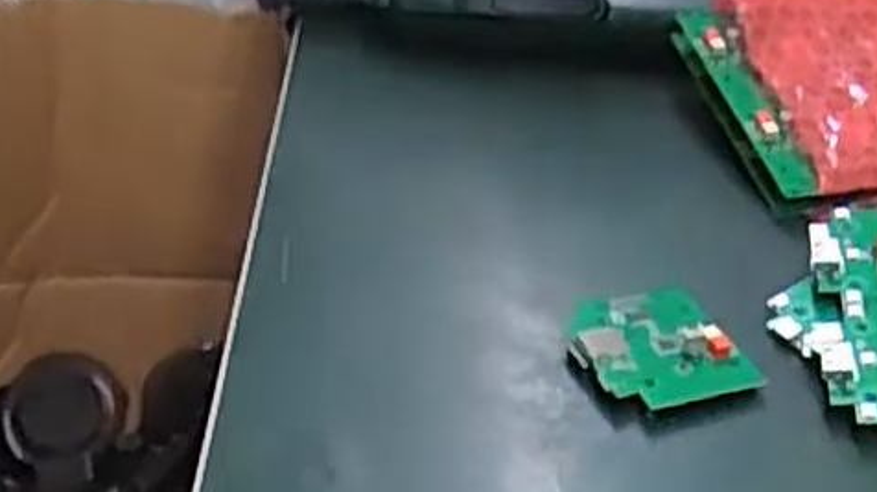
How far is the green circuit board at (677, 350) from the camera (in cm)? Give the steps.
Edges: (567, 351), (743, 351)
Actual size ≈ 6.0 cm
Size in the image = 743 - 567 = 176 px
Focal length ≈ 1320 px
Depth = focal length * actual size / size in the image = 1320 * 6.0 / 176 = 45.0 cm
